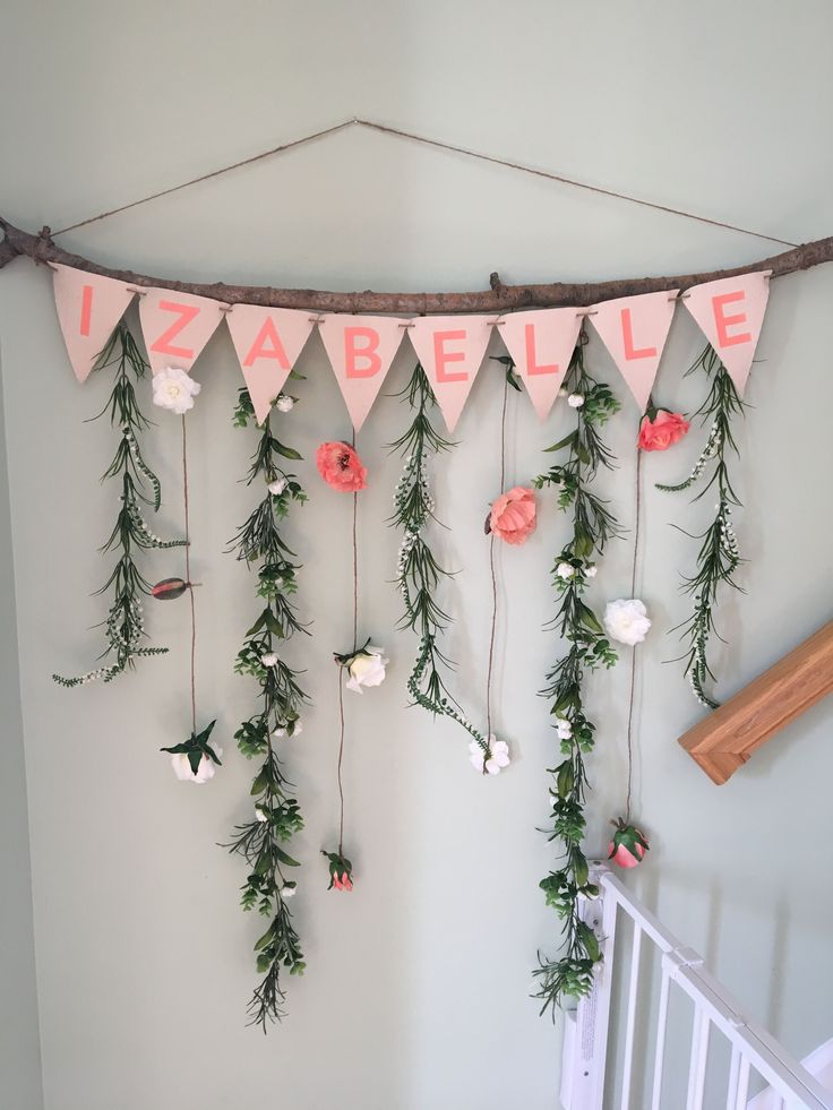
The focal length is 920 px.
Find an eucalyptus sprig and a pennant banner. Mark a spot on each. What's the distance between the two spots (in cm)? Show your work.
Eucalyptus sprig: pixel (574, 673), depth ≈ 128.8 cm
Pennant banner: pixel (636, 336), depth ≈ 121.7 cm
Offset in the image plane ≈ 46.2 cm
Depth offset = 128.8 - 121.7 = 7.1 cm
Distance = √(offset in the image plane² + depth offset²) = √(46.2² + 7.1²) = 46.7 cm
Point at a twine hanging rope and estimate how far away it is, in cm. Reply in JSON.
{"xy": [437, 146], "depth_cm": 122.9}
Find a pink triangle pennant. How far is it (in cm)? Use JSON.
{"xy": [731, 318], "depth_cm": 122.1}
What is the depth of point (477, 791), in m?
1.319
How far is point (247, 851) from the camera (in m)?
1.273
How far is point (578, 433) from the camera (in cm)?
125.3
